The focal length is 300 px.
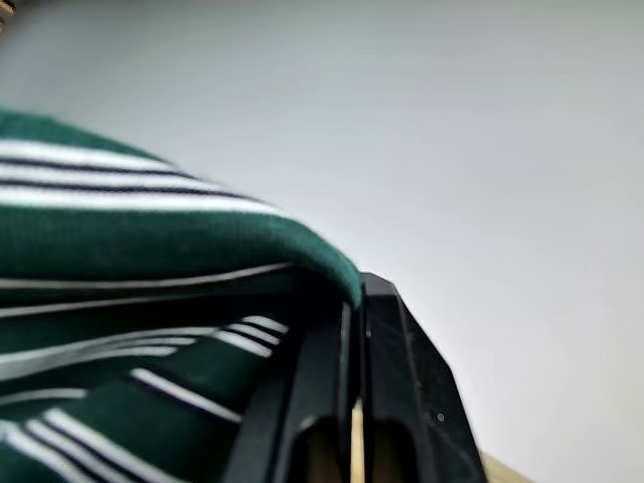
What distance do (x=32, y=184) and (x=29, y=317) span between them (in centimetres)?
3.2

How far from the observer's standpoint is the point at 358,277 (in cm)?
7.5

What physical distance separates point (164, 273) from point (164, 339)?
0.80 inches

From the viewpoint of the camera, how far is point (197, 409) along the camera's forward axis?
2.58 inches

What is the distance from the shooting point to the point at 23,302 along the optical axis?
70 mm

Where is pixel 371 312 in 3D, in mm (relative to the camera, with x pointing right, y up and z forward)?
(10, -12, 67)

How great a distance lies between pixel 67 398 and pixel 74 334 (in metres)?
0.018

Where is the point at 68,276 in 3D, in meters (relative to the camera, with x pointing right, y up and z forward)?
(-0.058, -0.004, 0.068)

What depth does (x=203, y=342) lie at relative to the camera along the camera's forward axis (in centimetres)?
7.0

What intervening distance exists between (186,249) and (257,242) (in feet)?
0.049

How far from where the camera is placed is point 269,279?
0.075 metres

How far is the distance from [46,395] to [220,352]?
0.176 ft

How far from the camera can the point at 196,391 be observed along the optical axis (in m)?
0.065

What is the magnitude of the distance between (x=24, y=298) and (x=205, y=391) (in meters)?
0.048

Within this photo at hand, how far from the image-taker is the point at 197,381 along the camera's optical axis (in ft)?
0.214

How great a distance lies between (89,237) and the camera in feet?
0.214

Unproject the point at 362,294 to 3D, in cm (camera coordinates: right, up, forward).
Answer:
(0.8, -0.9, 7.4)

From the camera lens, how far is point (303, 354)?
0.198 ft
